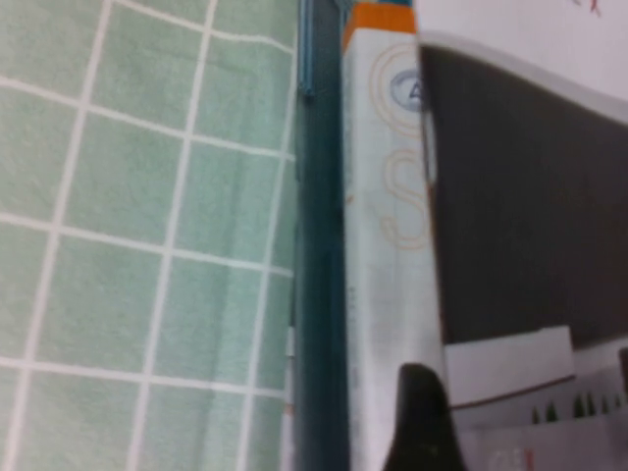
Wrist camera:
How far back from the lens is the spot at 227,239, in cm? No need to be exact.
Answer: 25
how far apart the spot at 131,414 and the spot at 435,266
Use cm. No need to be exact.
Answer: 14
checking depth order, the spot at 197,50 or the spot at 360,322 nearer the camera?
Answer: spot at 360,322
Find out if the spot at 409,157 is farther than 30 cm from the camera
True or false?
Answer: false
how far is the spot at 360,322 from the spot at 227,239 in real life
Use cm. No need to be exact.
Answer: 12
